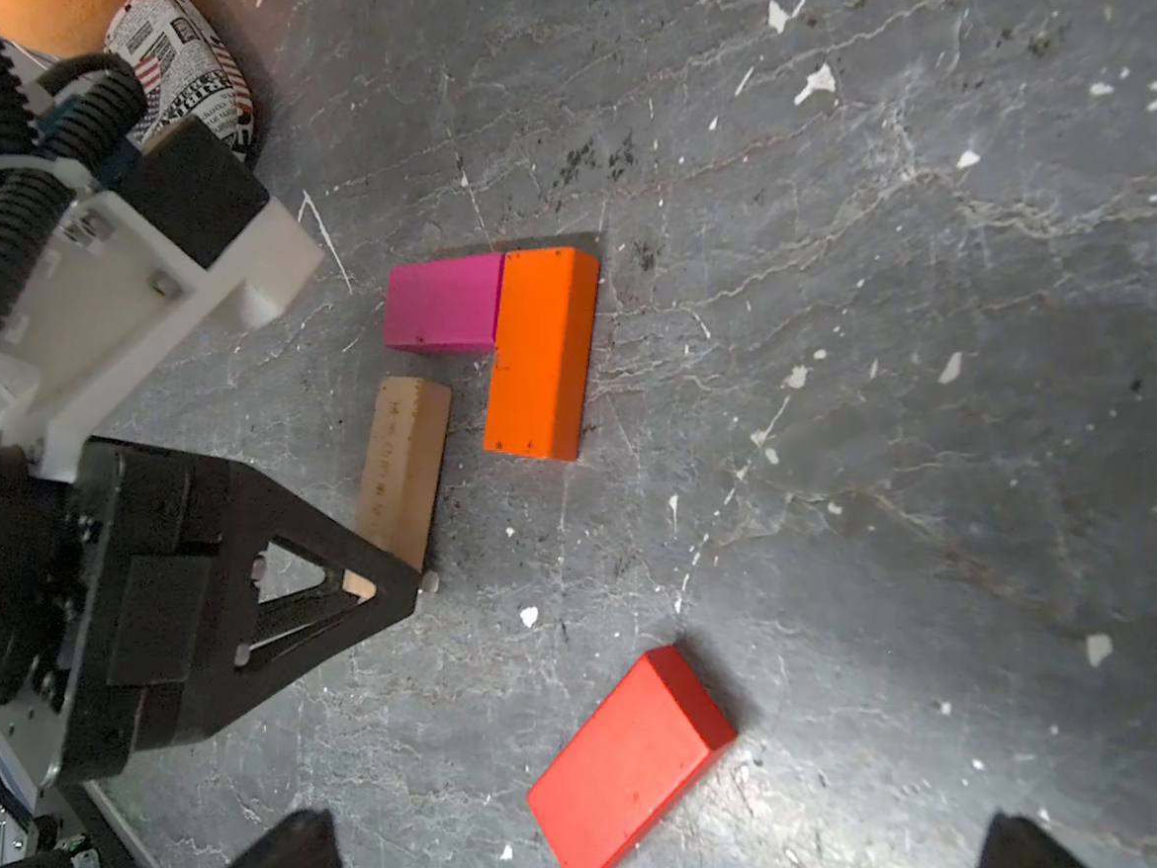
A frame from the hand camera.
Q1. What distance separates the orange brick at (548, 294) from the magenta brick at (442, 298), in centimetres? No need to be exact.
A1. 5

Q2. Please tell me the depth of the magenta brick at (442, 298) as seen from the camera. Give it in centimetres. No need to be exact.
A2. 23

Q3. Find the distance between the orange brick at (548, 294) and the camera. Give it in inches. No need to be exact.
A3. 8

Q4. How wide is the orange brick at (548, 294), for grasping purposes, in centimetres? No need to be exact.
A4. 3

